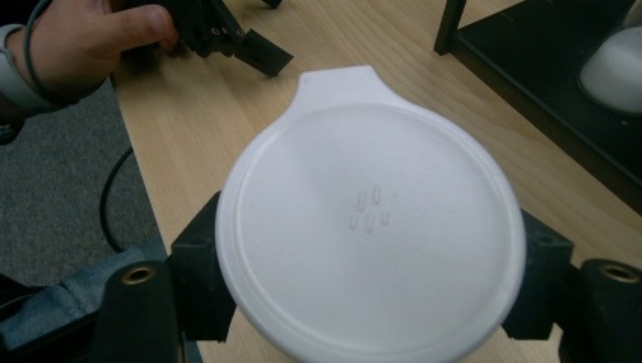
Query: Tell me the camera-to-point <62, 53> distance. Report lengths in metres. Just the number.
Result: 0.218
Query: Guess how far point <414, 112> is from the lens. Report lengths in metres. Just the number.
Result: 0.068
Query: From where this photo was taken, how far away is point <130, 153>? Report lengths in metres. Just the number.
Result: 0.967
